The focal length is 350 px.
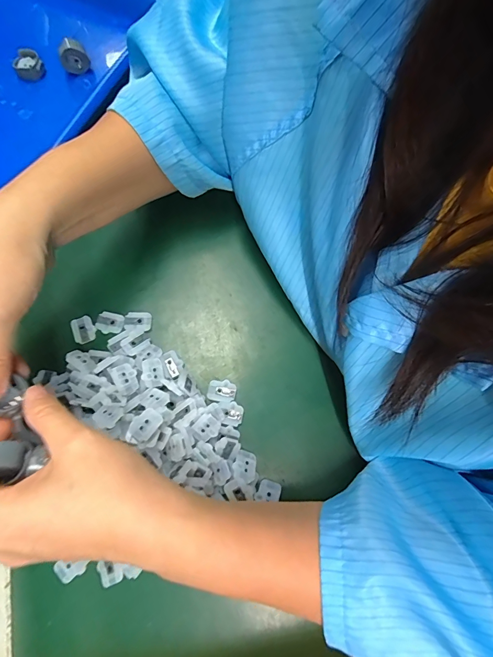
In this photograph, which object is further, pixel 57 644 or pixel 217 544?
pixel 57 644

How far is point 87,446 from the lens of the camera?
183 millimetres

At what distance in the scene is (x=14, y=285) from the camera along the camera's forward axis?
0.19 m

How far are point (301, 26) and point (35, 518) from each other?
0.29m

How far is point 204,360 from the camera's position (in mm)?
285

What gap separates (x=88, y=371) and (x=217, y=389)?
0.322 ft

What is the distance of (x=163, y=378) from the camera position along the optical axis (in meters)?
0.27

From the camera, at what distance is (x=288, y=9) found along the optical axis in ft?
0.64

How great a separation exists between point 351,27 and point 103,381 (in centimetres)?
24.8

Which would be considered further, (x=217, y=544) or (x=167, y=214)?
(x=167, y=214)

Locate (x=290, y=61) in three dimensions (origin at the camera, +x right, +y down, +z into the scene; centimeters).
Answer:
(2.6, -15.9, 21.1)

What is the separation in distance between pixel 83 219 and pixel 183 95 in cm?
11.1

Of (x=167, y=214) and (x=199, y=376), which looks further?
(x=167, y=214)

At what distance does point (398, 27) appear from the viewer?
0.14m

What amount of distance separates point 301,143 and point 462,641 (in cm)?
27.7

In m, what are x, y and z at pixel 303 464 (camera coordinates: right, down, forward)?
(0.043, 0.102, 0.265)

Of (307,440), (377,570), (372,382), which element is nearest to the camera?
(377,570)

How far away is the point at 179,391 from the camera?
0.860 ft

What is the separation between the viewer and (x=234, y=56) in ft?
0.70

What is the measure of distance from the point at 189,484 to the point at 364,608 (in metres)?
0.12

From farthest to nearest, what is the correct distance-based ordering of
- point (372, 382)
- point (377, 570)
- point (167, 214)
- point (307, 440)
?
point (167, 214)
point (307, 440)
point (372, 382)
point (377, 570)

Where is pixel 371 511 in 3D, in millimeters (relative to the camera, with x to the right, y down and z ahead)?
(72, 105, 202)

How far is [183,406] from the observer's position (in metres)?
0.26
